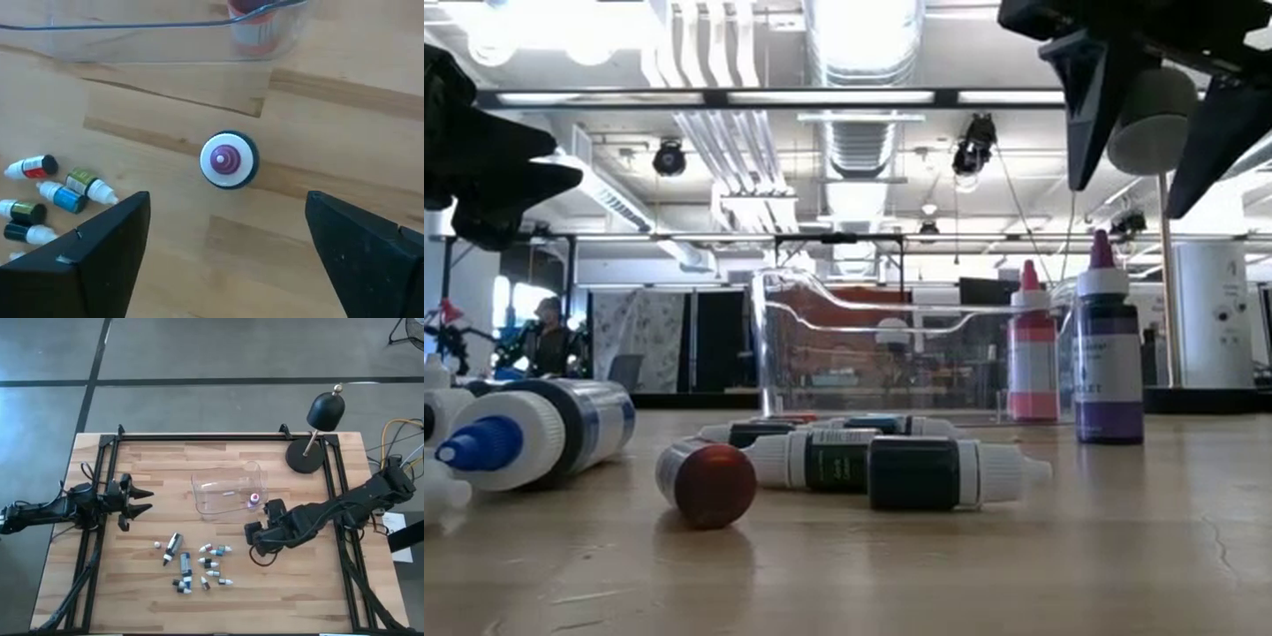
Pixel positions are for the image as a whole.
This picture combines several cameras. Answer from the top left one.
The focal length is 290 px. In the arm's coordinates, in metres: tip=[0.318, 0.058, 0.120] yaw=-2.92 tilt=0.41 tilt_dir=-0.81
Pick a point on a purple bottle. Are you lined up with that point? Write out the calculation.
Purple bottle: at (228, 159)
Spot straight below the gripper: (256, 180)
Offset right in the picture ≈ -0.008 m
Offset up in the picture ≈ 0.018 m
Picture right, in the arm's axes = (cos(yaw), sin(yaw)) = (cos(-2.92), sin(-2.92)) = (-0.976, -0.220)
Picture up, in the arm's axes = (-sin(yaw), cos(yaw)) = (0.220, -0.976)
Move = offset right * picture right + offset up * picture up = -0.008 * (-0.976, -0.220) + 0.018 * (0.220, -0.976) = (0.012, -0.016) m
Target = tip + move = (0.318, 0.058) + (0.012, -0.016) = (0.330, 0.042) m
Length of the move = sqrt(0.012^2 + (-0.016)^2) = 0.02000 m
Lined up (within 0.02 m)? 0.02000 >= 0.02, so no
